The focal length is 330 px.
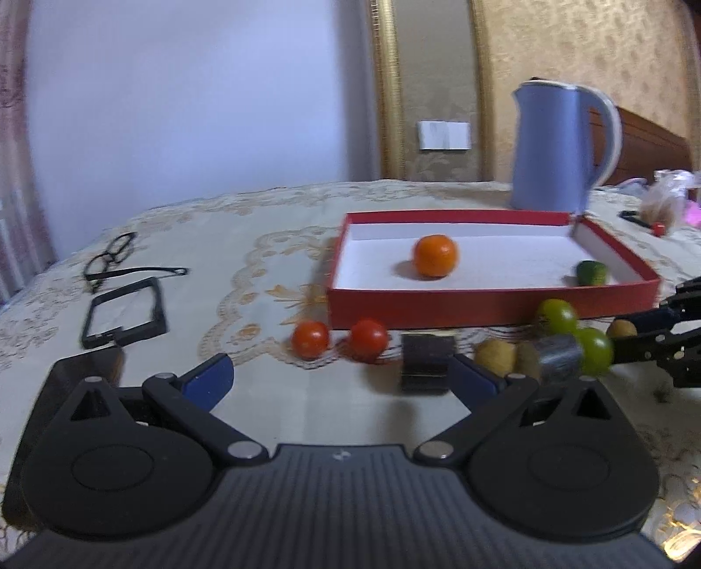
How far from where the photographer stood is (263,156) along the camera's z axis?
933 mm

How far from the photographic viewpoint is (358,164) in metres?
1.001

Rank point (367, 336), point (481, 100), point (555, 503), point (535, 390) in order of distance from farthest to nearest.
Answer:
point (481, 100), point (367, 336), point (535, 390), point (555, 503)

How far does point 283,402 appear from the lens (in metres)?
0.177

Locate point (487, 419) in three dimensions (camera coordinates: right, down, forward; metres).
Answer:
(0.036, 0.035, 0.069)

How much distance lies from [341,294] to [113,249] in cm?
40.1

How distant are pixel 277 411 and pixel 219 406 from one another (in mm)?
37

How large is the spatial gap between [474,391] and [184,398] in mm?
97

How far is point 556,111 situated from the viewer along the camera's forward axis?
0.378 m

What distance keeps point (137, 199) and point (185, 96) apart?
0.364 metres

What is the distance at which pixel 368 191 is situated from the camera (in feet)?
2.045

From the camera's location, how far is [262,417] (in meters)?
0.167

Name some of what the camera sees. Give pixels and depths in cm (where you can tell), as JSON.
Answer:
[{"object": "red tray", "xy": [482, 302], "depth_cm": 21.2}, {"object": "blue kettle", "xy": [565, 149], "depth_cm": 39.4}, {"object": "plastic bag", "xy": [666, 197]}]

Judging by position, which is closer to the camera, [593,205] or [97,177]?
[593,205]

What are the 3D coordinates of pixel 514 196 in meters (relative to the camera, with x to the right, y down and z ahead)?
(0.303, -0.141, 0.500)

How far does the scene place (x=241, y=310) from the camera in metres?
0.270

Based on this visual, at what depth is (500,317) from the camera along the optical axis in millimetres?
218
